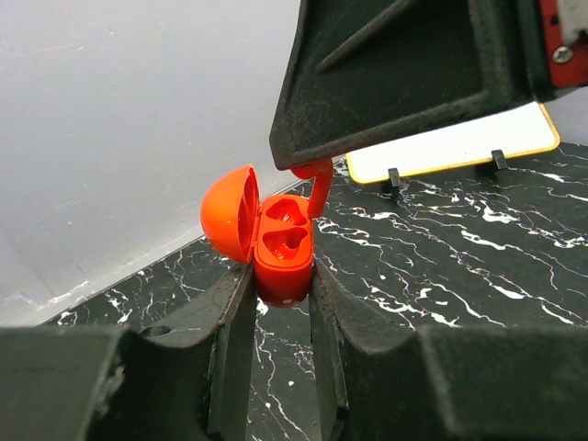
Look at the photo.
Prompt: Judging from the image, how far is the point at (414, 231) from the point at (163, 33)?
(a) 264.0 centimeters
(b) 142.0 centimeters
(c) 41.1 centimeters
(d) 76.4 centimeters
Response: (c)

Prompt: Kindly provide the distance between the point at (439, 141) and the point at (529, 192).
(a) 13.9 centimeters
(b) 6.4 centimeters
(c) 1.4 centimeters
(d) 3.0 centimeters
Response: (a)

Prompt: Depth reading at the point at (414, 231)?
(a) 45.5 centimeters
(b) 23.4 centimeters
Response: (a)

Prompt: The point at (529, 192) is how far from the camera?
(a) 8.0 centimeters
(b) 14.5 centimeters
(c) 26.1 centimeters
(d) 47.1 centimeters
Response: (d)

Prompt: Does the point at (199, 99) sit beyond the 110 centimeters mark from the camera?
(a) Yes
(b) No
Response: (b)

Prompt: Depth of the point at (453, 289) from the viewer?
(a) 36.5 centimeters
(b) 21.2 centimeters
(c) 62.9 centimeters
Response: (a)

